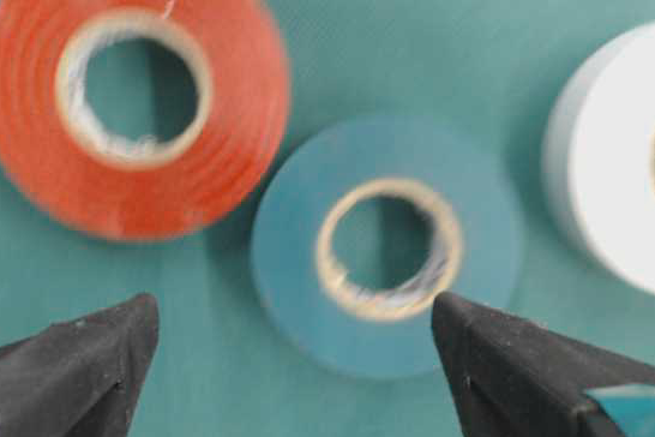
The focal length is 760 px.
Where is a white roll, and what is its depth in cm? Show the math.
Location: (623, 162)
Edges: (612, 40), (612, 273)
Span in the image = 273 - 40 = 233 px
Physical span ~ 6.3 cm
Distance from the camera = focal length * physical span / span in the image = 760 * 6.3 / 233 = 20.5 cm
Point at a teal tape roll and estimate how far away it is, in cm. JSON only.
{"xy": [385, 246], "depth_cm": 21.7}
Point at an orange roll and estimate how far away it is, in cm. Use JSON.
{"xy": [132, 111], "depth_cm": 20.4}
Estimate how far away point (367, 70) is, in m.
0.21
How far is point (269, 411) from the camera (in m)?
0.23
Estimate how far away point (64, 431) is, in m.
0.11
